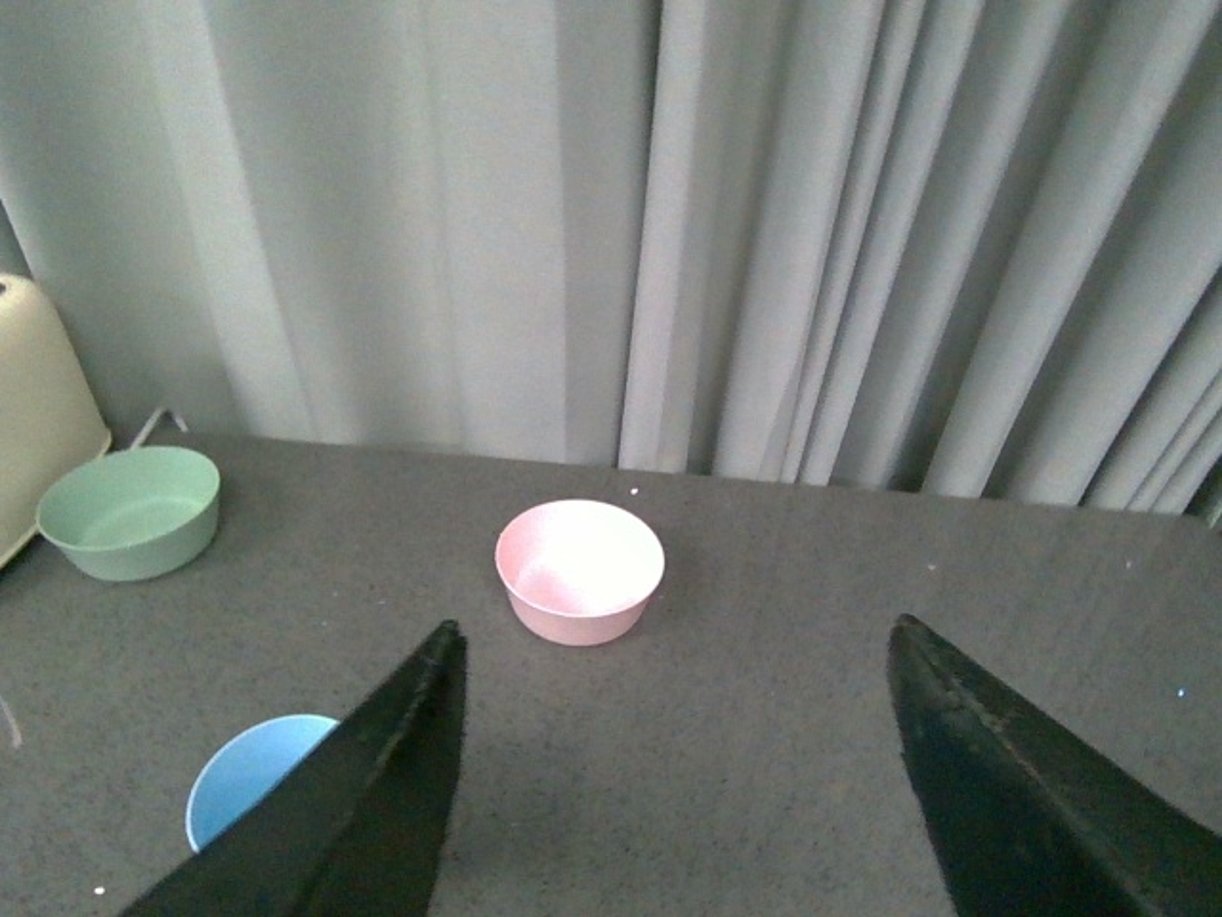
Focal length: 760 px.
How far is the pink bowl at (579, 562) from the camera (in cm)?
54.4
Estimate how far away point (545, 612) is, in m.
0.503
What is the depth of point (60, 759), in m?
0.438
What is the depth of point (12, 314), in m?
0.556
